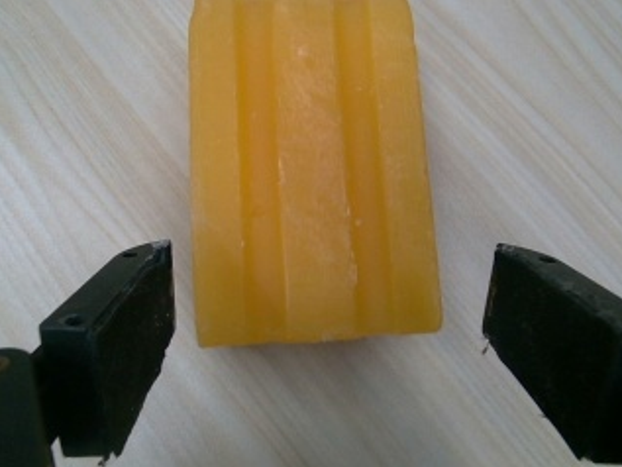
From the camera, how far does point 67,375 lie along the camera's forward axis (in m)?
0.06

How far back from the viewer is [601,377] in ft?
0.22

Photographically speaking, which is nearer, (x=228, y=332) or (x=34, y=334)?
(x=228, y=332)

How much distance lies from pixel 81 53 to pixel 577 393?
178mm

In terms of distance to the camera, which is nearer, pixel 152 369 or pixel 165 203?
pixel 152 369

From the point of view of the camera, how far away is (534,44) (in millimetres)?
175

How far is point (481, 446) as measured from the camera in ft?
0.51

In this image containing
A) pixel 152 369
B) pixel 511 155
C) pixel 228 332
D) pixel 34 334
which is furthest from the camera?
pixel 511 155

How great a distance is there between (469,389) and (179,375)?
0.10 meters

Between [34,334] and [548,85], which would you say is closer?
[34,334]

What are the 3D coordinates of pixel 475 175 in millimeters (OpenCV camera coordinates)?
(62, -22, 166)

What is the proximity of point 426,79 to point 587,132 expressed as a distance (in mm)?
67

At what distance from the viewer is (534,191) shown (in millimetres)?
168

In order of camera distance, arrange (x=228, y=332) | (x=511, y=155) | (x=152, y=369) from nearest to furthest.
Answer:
1. (x=152, y=369)
2. (x=228, y=332)
3. (x=511, y=155)

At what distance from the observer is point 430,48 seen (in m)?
0.17

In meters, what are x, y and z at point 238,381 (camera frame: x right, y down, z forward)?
(-0.025, 0.051, 0.146)

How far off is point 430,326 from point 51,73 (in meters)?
0.16

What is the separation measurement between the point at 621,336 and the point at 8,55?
0.640ft

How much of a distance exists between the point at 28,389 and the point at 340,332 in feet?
0.27

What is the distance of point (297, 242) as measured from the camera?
12.2 centimetres

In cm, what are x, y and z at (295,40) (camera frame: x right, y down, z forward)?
(-0.5, -5.9, 13.0)

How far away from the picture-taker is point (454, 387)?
0.509 feet

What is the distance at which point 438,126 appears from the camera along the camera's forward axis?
16.6cm
